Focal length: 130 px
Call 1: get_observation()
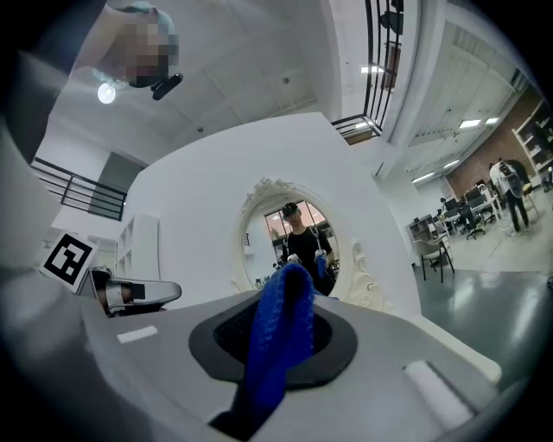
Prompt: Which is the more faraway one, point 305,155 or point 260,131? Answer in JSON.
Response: {"answer": "point 260,131"}

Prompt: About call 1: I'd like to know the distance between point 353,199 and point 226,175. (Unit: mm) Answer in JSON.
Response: {"answer_mm": 776}

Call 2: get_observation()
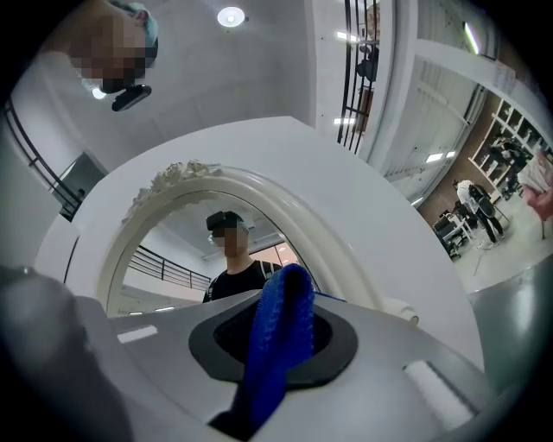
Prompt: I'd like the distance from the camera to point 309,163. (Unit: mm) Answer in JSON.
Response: {"answer_mm": 301}

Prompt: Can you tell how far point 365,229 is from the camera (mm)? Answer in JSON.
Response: {"answer_mm": 180}

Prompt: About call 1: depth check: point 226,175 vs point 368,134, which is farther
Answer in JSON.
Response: {"answer": "point 368,134"}

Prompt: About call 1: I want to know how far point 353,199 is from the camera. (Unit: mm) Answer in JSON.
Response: {"answer_mm": 534}

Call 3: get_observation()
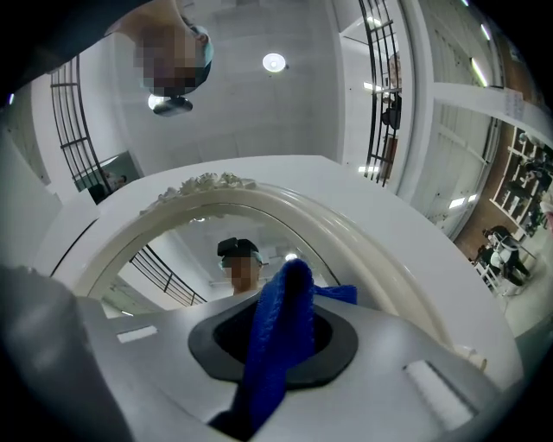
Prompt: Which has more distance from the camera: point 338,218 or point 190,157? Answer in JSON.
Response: {"answer": "point 190,157"}

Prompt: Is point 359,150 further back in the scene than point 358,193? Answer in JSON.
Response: {"answer": true}

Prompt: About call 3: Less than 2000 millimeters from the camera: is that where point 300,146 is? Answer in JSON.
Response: {"answer": false}

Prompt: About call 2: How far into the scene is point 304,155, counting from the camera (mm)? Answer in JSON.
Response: {"answer_mm": 330}

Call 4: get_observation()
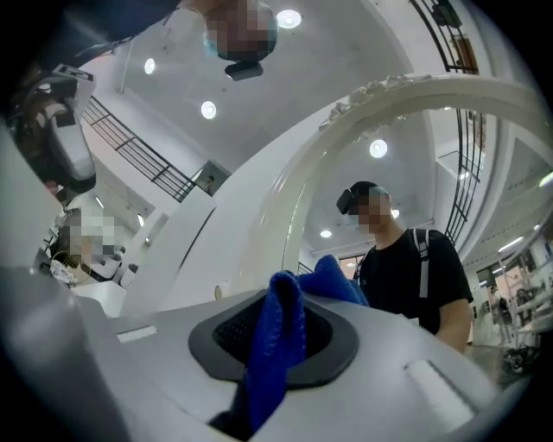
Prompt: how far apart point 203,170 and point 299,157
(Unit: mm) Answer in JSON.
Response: {"answer_mm": 4858}

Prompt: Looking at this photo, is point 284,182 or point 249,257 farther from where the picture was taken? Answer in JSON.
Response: {"answer": "point 284,182"}

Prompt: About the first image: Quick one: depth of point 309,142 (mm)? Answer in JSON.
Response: {"answer_mm": 686}

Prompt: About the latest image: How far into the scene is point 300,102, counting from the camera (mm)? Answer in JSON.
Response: {"answer_mm": 2650}

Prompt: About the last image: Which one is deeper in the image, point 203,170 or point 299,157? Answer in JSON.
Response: {"answer": "point 203,170"}

